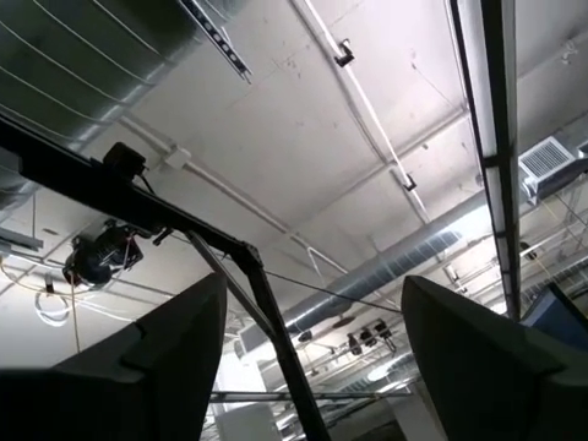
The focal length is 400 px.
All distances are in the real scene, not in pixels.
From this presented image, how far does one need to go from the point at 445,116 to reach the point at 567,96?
124.5 cm

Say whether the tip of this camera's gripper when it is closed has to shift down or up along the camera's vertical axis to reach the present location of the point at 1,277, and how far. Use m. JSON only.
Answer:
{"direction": "down", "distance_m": 0.368}

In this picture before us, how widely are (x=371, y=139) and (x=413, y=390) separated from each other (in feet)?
14.525

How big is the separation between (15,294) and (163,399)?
3374 millimetres

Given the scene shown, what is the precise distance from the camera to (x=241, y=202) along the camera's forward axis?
9.705ft

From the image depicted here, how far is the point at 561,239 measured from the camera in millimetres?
5648

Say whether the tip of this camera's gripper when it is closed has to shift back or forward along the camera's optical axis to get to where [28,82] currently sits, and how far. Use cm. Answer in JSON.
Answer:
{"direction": "forward", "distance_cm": 117.0}

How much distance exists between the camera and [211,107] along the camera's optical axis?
2.264 meters

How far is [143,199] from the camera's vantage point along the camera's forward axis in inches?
27.88

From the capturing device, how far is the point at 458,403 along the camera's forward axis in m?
0.081

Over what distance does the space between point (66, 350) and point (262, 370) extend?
2169 mm

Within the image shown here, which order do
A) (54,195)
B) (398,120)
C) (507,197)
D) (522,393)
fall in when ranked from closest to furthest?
1. (522,393)
2. (54,195)
3. (507,197)
4. (398,120)

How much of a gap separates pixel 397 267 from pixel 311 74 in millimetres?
2206

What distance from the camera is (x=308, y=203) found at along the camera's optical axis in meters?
3.267

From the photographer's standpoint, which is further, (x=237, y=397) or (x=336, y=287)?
(x=336, y=287)

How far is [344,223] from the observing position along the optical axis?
3653mm

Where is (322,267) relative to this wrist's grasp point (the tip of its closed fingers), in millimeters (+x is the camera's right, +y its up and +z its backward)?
(285, -464, -3985)

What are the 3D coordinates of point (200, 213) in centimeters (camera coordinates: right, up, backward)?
(-68.5, 4.9, -288.0)

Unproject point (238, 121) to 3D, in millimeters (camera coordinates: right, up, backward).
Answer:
(-340, 600, -2412)

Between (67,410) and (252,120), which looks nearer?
(67,410)

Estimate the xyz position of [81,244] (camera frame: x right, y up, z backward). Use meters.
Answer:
(-1.439, -0.162, -2.626)

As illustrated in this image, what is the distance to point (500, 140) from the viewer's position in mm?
2007

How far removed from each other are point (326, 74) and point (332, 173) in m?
0.874

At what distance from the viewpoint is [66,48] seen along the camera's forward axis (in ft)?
4.059

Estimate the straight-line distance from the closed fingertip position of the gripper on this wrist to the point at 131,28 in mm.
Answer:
1418

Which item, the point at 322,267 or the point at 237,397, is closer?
the point at 237,397

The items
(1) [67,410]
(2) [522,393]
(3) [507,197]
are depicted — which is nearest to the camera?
(1) [67,410]
